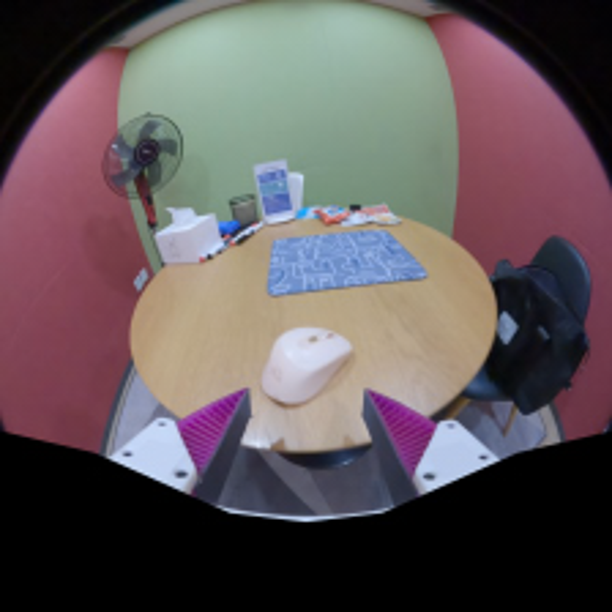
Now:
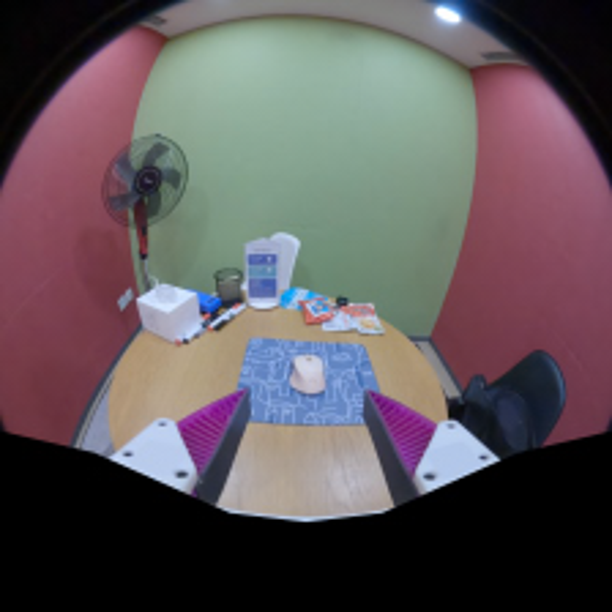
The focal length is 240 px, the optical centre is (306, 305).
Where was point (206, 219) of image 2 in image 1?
[207, 182]
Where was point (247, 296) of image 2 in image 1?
[263, 214]
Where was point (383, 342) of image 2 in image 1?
[403, 228]
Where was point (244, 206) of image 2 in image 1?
[242, 160]
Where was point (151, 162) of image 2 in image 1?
[147, 136]
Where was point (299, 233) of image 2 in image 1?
[300, 170]
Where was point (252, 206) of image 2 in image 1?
[250, 158]
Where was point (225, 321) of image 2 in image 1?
[246, 235]
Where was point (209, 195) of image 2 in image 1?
[205, 159]
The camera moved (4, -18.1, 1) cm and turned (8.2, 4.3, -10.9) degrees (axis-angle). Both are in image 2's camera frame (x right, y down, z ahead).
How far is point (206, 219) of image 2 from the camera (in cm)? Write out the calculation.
Match in image 1: (207, 182)
Lens distortion: too large to triangulate
Depth by eye ≈ 133.8 cm
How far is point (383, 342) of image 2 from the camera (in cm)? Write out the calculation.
Match in image 1: (403, 228)
Lens distortion: too large to triangulate
Depth by eye ≈ 64.5 cm
